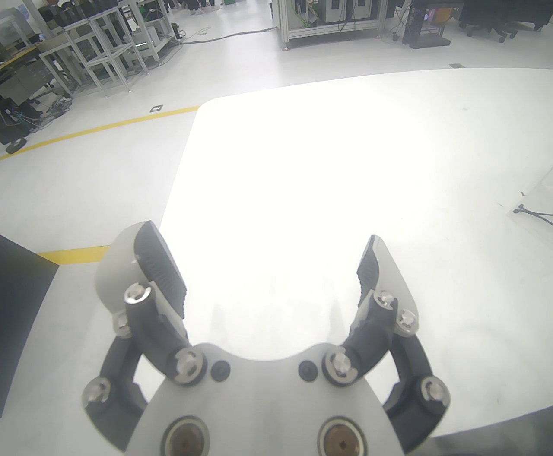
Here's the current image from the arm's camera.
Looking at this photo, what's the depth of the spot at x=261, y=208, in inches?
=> I'd estimate 11.0 in.
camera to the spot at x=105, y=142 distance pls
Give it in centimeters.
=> The spot at x=105, y=142 sits about 189.7 cm away.
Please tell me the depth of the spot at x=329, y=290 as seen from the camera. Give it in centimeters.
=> The spot at x=329, y=290 sits about 20.8 cm away.
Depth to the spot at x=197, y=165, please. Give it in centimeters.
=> The depth is 35.0 cm.
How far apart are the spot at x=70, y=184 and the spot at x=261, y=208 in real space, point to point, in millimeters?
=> I'd say 2141 mm.
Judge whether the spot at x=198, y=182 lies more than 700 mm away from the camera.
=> No.
